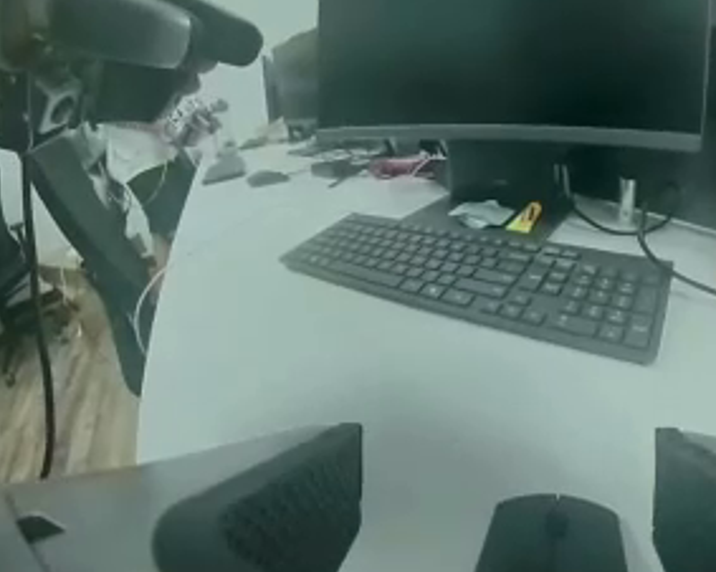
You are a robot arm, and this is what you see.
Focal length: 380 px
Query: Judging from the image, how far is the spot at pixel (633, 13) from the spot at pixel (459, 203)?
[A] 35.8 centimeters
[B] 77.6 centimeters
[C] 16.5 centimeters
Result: A
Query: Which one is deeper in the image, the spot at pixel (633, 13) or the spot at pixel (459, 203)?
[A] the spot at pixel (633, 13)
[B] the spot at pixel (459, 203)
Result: B
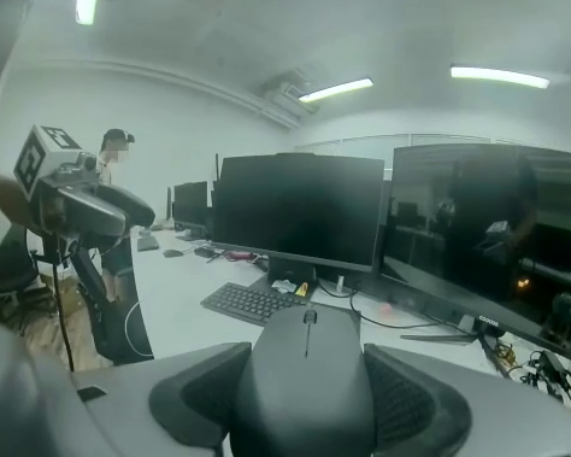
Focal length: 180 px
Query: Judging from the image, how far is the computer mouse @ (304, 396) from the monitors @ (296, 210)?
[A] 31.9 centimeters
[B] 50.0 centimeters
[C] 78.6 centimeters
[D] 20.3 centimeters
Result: B
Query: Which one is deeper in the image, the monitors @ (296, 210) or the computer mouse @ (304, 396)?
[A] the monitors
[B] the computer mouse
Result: A
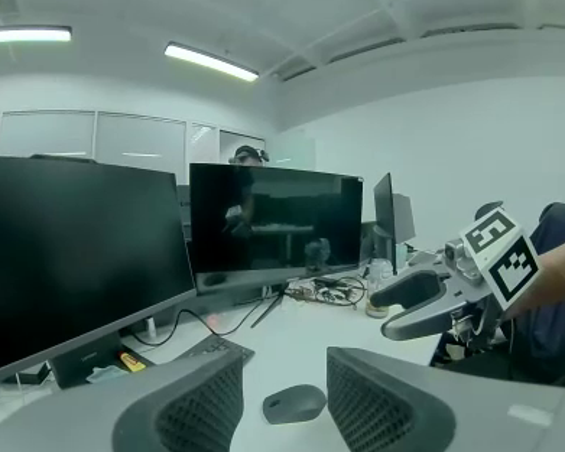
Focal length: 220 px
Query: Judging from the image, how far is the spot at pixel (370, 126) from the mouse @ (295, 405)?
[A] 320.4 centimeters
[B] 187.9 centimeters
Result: A
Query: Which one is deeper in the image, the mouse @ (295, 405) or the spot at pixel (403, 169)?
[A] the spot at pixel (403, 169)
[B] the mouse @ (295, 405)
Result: A
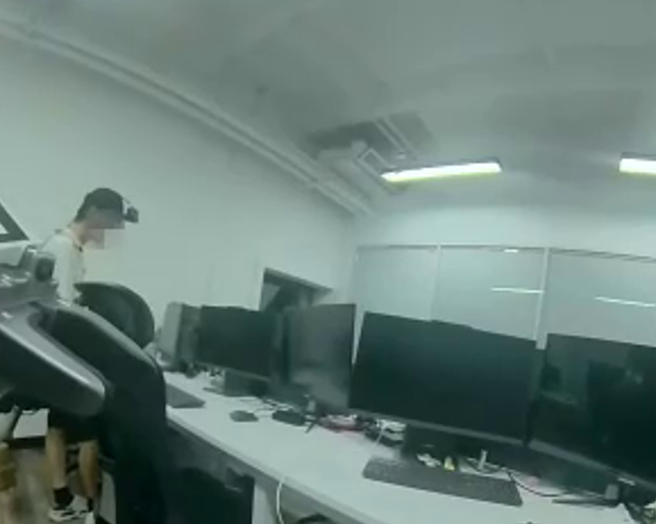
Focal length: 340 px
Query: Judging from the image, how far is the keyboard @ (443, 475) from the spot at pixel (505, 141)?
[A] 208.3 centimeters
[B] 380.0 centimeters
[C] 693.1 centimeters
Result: B
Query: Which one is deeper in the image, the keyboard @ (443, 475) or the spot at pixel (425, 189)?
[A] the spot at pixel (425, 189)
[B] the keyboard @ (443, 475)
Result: A
